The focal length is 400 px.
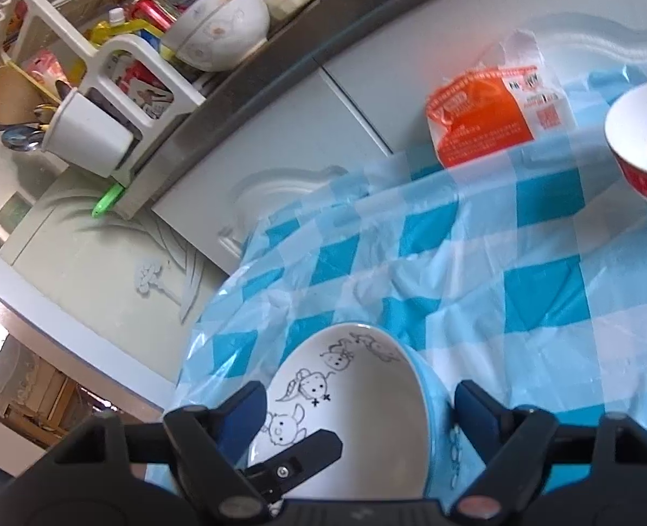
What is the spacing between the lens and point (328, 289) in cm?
37.5

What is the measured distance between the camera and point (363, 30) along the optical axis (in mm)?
336

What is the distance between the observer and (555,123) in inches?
10.63

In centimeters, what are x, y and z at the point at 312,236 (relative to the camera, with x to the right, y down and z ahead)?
(-1.2, -3.0, 44.6)

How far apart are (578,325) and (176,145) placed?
0.482 m

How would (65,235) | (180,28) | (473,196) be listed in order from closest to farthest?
(473,196) → (180,28) → (65,235)

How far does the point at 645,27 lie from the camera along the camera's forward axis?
238 mm

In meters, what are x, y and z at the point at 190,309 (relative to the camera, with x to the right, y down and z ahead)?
(-0.251, 0.084, 0.733)

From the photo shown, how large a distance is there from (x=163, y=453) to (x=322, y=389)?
116mm

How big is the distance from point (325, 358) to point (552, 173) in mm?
229

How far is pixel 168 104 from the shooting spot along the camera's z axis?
46.7 cm

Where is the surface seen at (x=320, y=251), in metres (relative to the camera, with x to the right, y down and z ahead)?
(-0.004, -0.012, 0.429)

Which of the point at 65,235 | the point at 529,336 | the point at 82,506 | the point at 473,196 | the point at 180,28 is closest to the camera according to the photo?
the point at 82,506

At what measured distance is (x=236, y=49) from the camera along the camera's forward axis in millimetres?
400

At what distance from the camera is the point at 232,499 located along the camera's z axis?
0.057 m

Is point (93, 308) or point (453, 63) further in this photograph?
point (93, 308)

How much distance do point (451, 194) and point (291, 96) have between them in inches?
8.23

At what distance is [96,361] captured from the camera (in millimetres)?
539

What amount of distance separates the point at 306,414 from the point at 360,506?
140 millimetres

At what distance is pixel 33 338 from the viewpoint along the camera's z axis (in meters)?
0.542

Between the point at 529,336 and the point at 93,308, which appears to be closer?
the point at 529,336

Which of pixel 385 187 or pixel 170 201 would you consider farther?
pixel 170 201

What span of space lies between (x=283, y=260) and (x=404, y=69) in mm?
246
